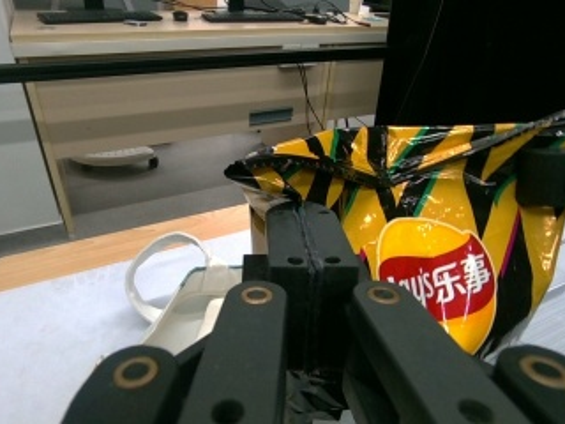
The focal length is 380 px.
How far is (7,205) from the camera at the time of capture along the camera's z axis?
1293 millimetres

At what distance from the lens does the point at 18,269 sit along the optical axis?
0.455 metres

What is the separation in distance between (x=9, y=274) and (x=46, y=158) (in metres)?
1.029

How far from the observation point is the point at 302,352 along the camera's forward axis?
8.7 cm

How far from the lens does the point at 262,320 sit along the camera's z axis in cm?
6.3

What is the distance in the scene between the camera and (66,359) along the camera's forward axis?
34.3 cm

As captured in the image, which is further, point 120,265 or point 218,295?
point 120,265

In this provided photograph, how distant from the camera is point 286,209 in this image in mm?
127

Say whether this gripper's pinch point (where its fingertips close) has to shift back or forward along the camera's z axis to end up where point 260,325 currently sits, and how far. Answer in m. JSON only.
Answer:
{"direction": "back", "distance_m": 0.052}

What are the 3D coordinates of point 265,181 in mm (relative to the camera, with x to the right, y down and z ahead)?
(-6, -11, 138)

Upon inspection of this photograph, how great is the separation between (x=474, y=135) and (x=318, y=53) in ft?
3.993

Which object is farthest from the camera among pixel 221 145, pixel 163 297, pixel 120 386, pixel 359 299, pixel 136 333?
pixel 221 145

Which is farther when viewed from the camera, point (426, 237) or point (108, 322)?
point (108, 322)

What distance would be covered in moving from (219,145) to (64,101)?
43.89 inches

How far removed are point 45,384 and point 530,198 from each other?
38.1 centimetres

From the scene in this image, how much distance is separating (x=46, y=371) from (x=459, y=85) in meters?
1.636

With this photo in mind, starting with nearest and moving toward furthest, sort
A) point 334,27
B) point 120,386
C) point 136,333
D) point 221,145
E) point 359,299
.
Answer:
point 120,386 → point 359,299 → point 136,333 → point 334,27 → point 221,145

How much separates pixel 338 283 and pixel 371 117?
215.2cm

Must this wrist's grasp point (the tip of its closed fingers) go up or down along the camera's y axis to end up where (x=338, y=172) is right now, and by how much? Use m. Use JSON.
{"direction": "up", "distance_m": 0.023}

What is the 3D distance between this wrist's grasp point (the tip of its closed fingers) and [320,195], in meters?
0.046

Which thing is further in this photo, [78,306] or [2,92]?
[2,92]

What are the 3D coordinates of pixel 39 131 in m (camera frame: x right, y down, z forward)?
(-0.830, -0.275, 1.250)

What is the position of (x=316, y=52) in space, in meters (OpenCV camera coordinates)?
(0.111, -0.526, 1.268)

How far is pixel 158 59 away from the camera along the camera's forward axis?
1035 millimetres

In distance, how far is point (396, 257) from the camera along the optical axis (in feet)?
0.515

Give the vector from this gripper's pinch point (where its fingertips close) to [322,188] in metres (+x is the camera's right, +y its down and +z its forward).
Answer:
(0.014, -0.017, 0.043)

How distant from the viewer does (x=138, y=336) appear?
14.69 inches
